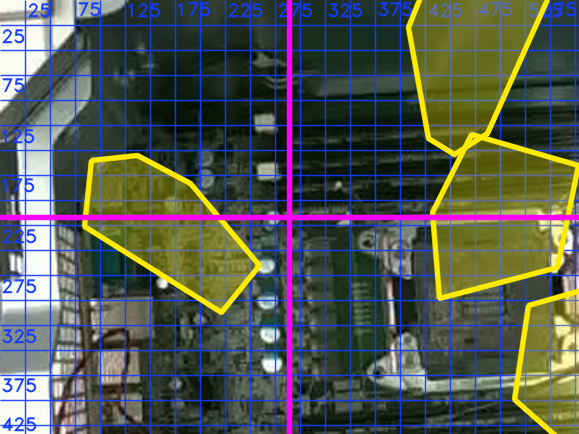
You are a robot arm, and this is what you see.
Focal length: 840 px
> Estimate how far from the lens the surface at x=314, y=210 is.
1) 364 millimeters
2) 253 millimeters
1
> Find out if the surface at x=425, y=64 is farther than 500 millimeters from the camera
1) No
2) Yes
1
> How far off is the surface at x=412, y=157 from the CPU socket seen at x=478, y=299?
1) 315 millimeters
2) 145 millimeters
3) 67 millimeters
3
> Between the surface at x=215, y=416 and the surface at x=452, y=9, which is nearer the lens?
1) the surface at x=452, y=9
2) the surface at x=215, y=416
1
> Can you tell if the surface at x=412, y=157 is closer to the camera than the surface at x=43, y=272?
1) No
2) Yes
1
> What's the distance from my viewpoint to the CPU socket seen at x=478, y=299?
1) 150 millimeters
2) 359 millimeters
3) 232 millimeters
2
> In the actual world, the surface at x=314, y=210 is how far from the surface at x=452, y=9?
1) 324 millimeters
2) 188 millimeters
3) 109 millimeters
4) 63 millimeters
3
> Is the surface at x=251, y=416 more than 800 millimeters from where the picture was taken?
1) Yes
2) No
2
